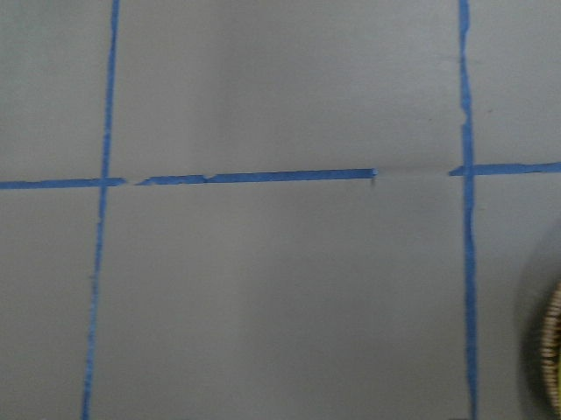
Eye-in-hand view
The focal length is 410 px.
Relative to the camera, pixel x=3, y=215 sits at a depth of 20 inches.
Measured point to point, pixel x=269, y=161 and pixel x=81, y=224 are 9 inches apart.
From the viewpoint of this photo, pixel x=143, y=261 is 18 inches away.
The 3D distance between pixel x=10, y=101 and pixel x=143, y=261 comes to 11 inches.
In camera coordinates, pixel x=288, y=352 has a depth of 16 inches.
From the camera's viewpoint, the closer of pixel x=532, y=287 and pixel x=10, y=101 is pixel x=532, y=287.
